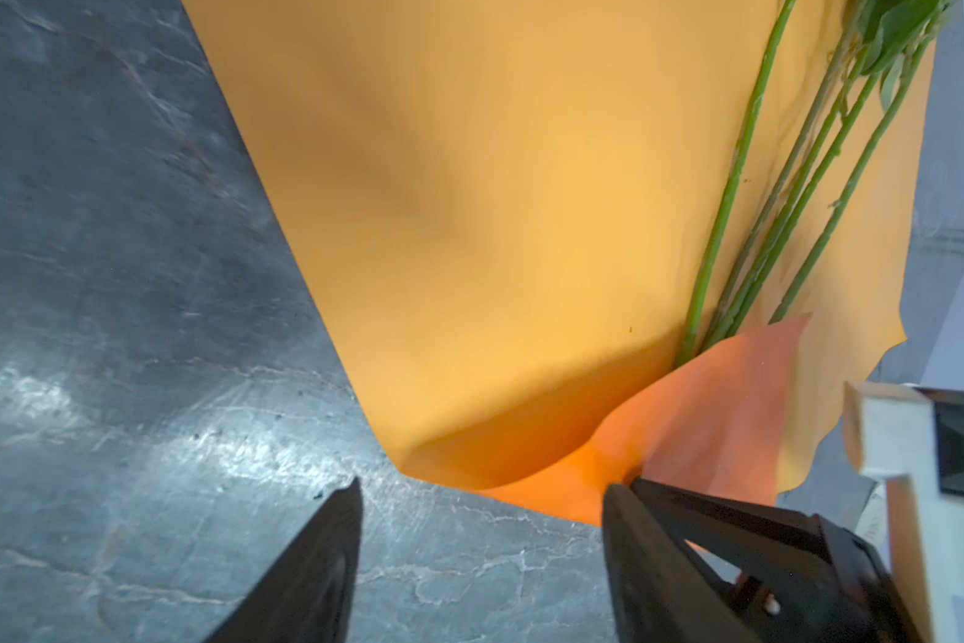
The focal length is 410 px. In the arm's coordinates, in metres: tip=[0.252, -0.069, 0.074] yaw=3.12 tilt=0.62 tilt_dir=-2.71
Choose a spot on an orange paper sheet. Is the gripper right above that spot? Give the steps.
Orange paper sheet: at (486, 78)
Spot straight below the gripper: (369, 398)
Gap right in the picture ≈ 0.047 m
Gap up in the picture ≈ 0.102 m
Picture right, in the arm's axes = (cos(yaw), sin(yaw)) = (cos(3.12), sin(3.12)) = (-1.000, 0.022)
Picture up, in the arm's axes = (-sin(yaw), cos(yaw)) = (-0.022, -1.000)
Move = gap right * picture right + gap up * picture up = 0.047 * (-1.000, 0.022) + 0.102 * (-0.022, -1.000) = (-0.049, -0.101) m
Goal = tip + move = (0.252, -0.069) + (-0.049, -0.101) = (0.203, -0.170) m
Distance to move = sqrt((-0.049)^2 + (-0.101)^2) = 0.112 m
Lined up (within 0.02 m)? 0.112 >= 0.02, so no
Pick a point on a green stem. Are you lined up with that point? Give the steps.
Green stem: at (790, 2)
Spot straight below the gripper: (369, 398)
Gap right in the picture ≈ 0.242 m
Gap up in the picture ≈ 0.160 m
Picture right, in the arm's axes = (cos(yaw), sin(yaw)) = (cos(3.12), sin(3.12)) = (-1.000, 0.022)
Picture up, in the arm's axes = (-sin(yaw), cos(yaw)) = (-0.022, -1.000)
Move = gap right * picture right + gap up * picture up = 0.242 * (-1.000, 0.022) + 0.160 * (-0.022, -1.000) = (-0.246, -0.155) m
Goal = tip + move = (0.252, -0.069) + (-0.246, -0.155) = (0.006, -0.224) m
Distance to move = sqrt((-0.246)^2 + (-0.155)^2) = 0.291 m
Lined up (within 0.02 m)? 0.291 >= 0.02, so no
